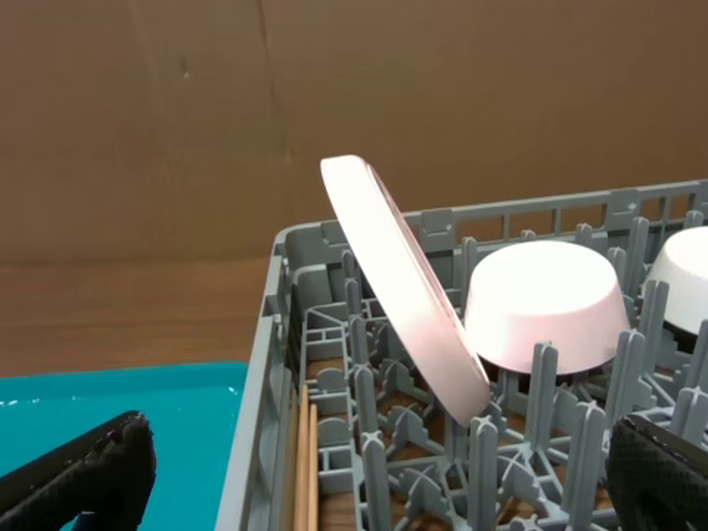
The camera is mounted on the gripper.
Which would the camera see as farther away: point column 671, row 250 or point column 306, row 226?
point column 306, row 226
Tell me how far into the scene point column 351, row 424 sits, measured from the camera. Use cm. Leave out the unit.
33.2
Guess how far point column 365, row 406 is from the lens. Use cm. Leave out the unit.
27.6
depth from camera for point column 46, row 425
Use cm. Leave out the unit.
38.9
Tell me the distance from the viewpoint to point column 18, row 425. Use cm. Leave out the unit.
39.2
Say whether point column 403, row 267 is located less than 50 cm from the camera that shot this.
yep
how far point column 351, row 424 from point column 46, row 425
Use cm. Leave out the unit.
24.8
